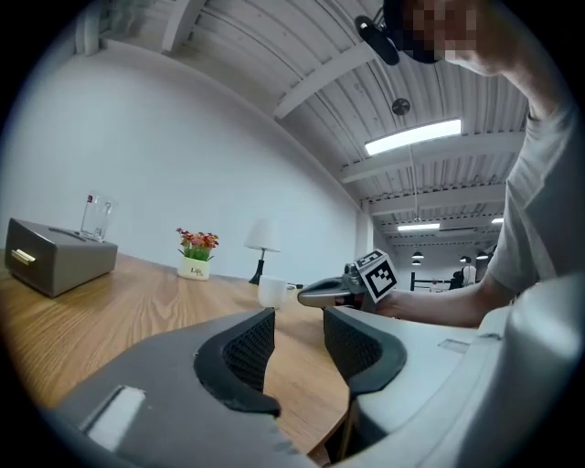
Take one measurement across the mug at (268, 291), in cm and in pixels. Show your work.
True span ≈ 7.3 cm
Edge pixels: (258, 289), (285, 295)
Apparent span = √((285 − 258)² + (295 − 289)²) = 28 px
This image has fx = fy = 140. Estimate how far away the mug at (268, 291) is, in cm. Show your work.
Distance = focal length × true span / apparent span = 140 × 7.3 / 28 = 36.5 cm
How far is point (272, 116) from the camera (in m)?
1.485
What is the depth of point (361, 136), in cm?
180.6
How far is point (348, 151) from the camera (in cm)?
212.9
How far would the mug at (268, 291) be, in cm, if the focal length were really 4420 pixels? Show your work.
Distance = focal length × true span / apparent span = 4420 × 7.3 / 28 = 1152.4 cm
